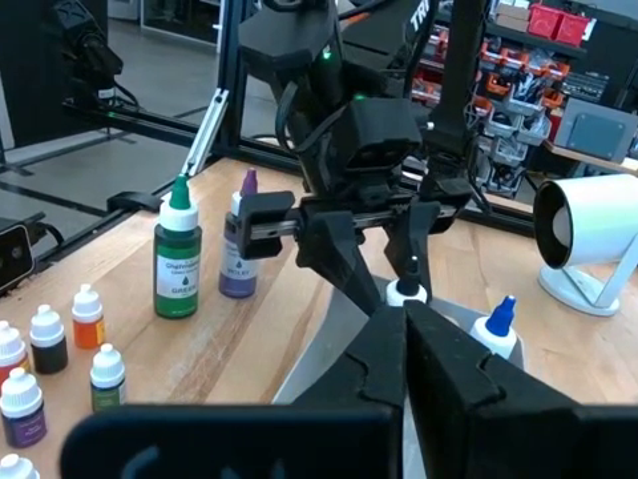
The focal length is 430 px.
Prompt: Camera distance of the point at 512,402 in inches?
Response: 2.2

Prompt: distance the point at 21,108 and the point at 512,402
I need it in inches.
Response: 128.3

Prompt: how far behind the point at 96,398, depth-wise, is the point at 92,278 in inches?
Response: 4.7

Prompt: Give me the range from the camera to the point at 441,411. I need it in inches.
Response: 2.8

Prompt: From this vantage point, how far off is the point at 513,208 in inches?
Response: 28.9

